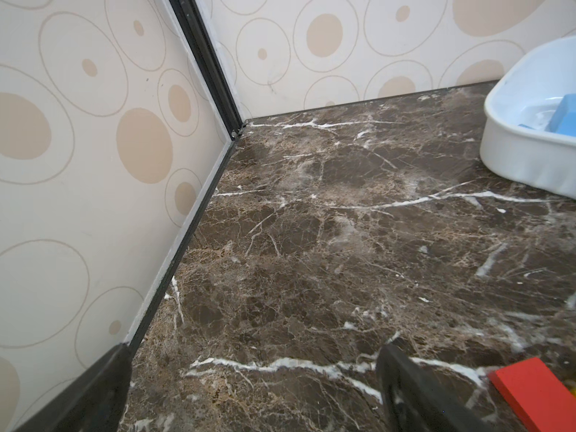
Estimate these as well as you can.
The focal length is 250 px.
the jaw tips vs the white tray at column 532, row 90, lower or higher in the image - lower
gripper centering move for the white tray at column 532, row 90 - 31.6cm to the right / 8.4cm up
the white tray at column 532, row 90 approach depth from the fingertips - 24.6cm
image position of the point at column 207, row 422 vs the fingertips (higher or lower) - lower
